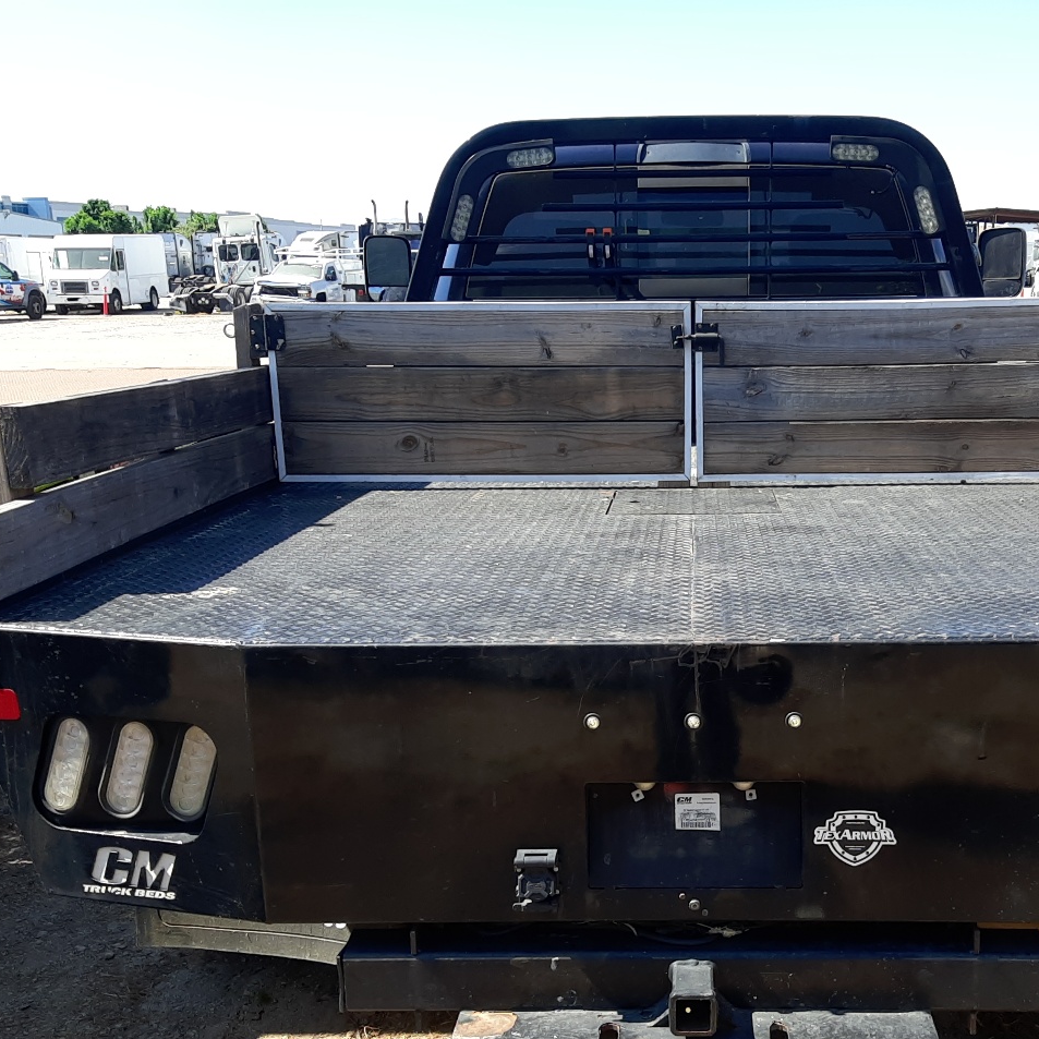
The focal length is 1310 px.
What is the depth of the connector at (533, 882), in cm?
201.8
